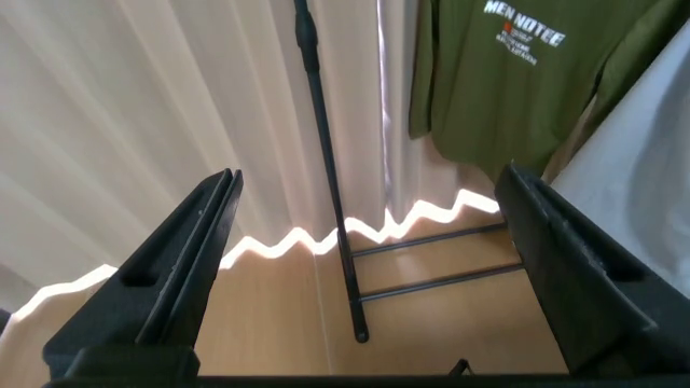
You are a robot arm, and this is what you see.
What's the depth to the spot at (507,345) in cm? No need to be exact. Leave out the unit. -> 97
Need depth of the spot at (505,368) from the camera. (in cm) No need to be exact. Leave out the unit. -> 93
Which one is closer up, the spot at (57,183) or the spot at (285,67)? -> spot at (285,67)
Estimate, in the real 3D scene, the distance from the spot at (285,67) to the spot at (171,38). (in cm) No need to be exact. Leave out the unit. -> 22
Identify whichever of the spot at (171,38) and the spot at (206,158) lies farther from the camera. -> spot at (206,158)
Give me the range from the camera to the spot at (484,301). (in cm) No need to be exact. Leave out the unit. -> 105
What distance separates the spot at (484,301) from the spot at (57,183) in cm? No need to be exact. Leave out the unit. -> 121
